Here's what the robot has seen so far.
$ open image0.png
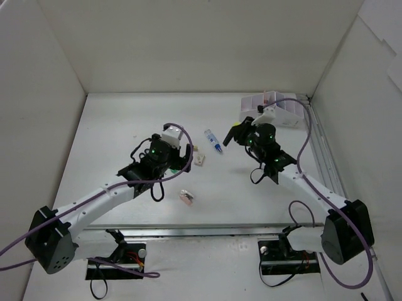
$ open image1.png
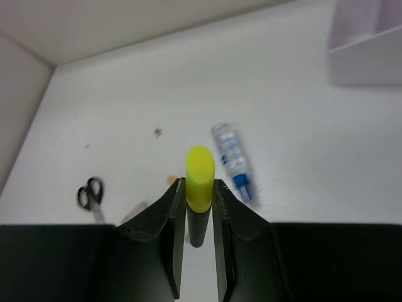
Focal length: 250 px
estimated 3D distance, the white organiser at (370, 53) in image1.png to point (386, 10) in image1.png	9 cm.
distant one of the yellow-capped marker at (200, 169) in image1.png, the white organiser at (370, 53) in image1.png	The white organiser.
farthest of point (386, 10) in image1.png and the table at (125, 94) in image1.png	The table at (125, 94) in image1.png.
